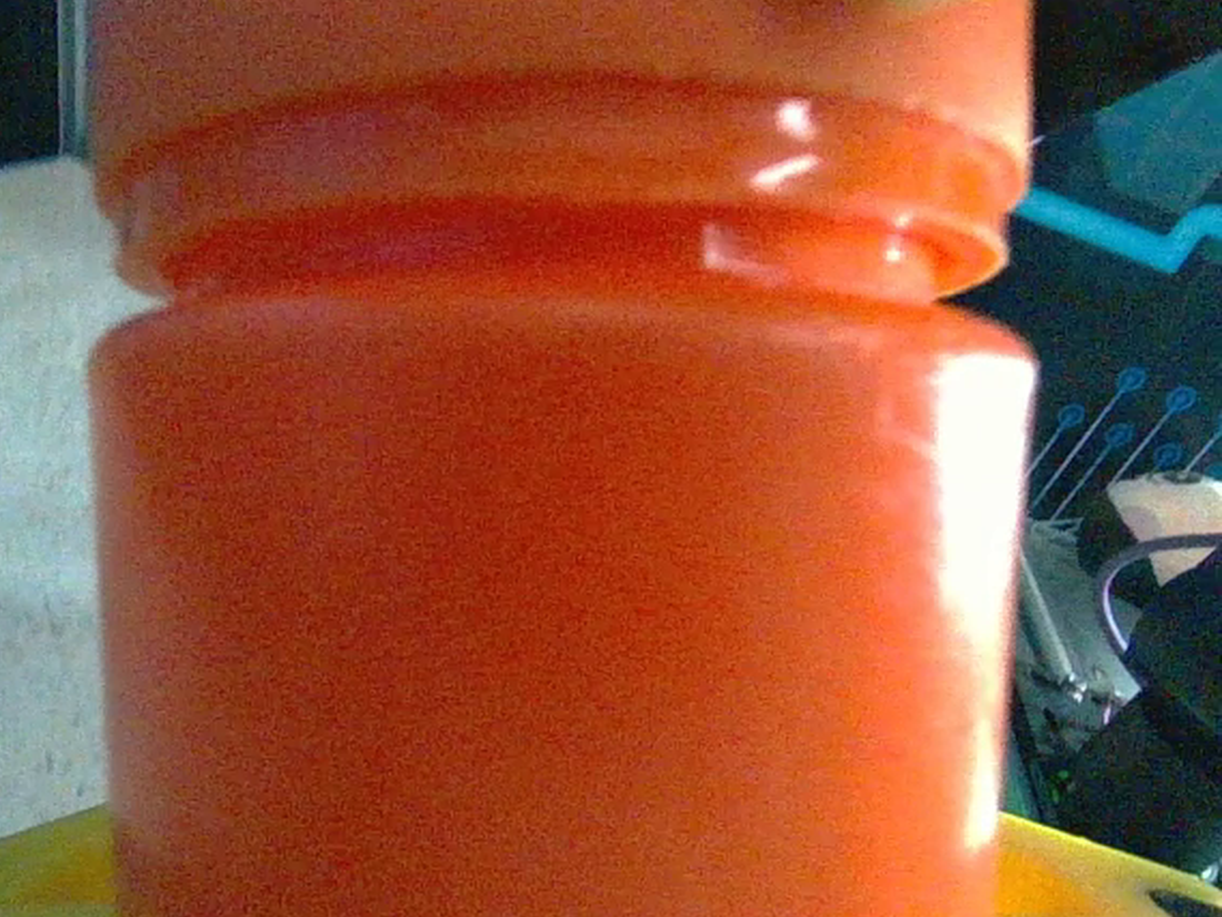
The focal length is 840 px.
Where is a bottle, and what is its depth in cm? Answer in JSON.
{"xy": [557, 623], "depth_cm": 4.3}
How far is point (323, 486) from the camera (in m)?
0.044
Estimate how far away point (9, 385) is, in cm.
40.7
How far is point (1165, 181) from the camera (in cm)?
52.6
